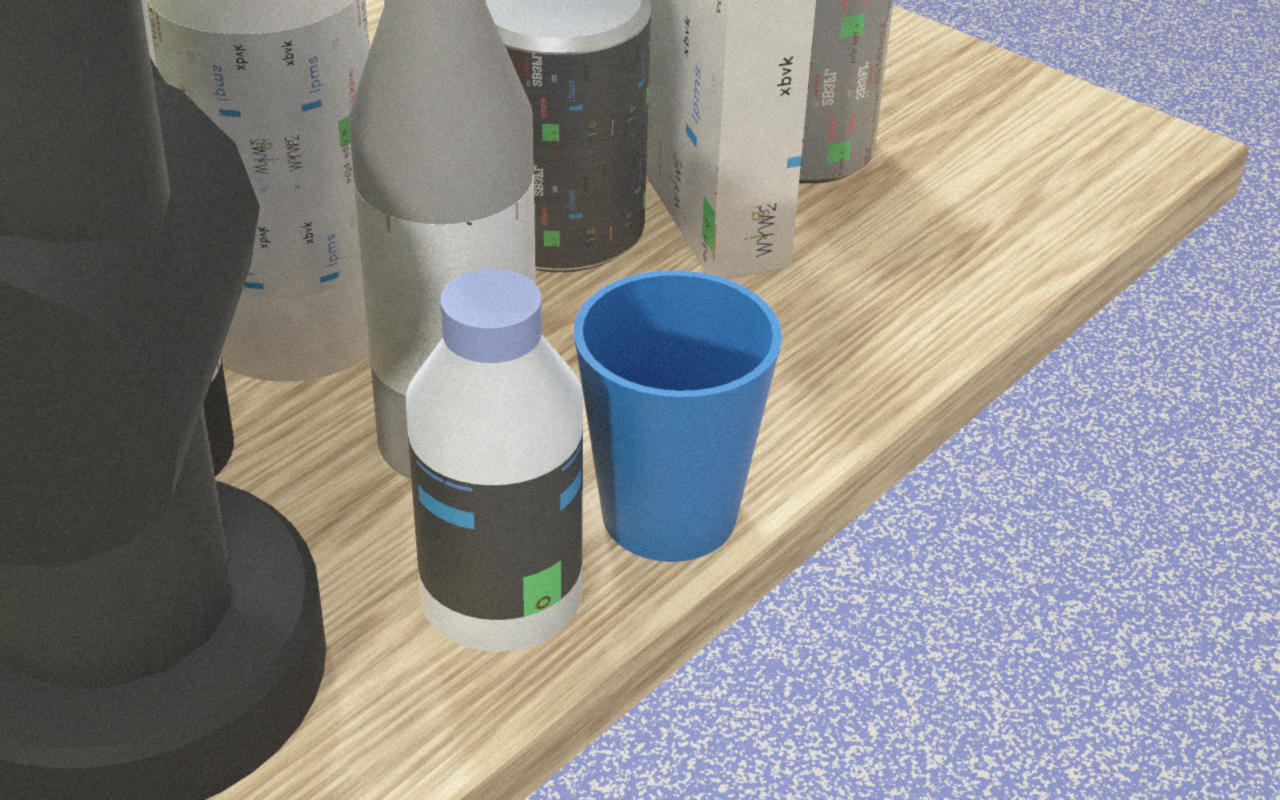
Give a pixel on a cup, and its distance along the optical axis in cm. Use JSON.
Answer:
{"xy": [670, 436], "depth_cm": 58.8}

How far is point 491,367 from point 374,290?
95 mm

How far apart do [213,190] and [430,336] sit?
0.131 metres

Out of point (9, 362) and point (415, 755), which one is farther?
point (415, 755)

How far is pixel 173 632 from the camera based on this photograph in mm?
539

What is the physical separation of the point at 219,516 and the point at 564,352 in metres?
0.204

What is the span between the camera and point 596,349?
0.620 metres

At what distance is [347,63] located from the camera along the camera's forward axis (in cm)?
64.0

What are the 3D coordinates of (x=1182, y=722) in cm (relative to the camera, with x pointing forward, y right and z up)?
(179.0, 53.3, -31.7)

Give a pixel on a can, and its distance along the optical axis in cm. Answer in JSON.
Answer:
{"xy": [583, 122], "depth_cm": 71.8}

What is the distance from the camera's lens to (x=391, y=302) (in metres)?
0.615

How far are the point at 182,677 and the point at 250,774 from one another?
0.040 meters

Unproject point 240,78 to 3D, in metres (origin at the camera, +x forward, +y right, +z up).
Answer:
(0.622, -0.136, 0.110)

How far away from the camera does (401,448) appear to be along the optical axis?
0.657m

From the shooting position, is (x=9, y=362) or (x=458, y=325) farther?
(x=458, y=325)

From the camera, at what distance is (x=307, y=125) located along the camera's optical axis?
25.18 inches

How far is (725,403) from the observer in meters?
0.581

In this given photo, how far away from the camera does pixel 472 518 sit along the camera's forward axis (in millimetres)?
563

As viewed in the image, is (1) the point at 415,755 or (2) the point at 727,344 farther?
(2) the point at 727,344
